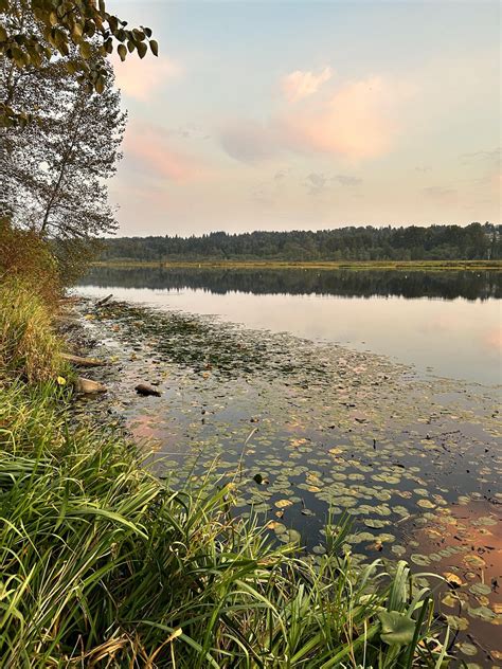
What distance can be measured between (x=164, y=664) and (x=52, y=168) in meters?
22.5

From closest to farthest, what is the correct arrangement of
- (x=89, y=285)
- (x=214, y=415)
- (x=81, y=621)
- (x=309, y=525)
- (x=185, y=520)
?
(x=81, y=621), (x=185, y=520), (x=309, y=525), (x=214, y=415), (x=89, y=285)

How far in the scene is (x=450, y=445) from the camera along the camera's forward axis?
702 cm

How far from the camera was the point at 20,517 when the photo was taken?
2.51 metres

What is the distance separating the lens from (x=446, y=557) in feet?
13.7

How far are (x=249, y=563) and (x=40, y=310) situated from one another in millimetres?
9681

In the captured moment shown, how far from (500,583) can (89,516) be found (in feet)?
12.7

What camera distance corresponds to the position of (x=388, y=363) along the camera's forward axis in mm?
13352

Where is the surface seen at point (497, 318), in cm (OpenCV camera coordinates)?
(1461, -97, 2331)

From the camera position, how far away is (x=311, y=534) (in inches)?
180

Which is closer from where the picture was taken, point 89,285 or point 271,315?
point 271,315

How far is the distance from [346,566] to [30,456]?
296 cm

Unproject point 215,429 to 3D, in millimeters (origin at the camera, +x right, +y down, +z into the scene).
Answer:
(-686, 1832, 7590)

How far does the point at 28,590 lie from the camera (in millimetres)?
2201

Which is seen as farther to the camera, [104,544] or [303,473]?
[303,473]

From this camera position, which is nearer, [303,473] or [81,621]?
[81,621]

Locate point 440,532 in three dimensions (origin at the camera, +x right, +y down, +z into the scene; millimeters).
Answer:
(2203, 2314, 4578)

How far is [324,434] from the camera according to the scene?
24.1 feet

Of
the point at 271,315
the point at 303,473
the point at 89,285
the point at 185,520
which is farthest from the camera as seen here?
the point at 89,285

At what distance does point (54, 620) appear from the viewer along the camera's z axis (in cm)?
206

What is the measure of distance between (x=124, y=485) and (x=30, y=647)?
1570mm

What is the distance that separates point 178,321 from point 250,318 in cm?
461

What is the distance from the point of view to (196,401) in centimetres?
920
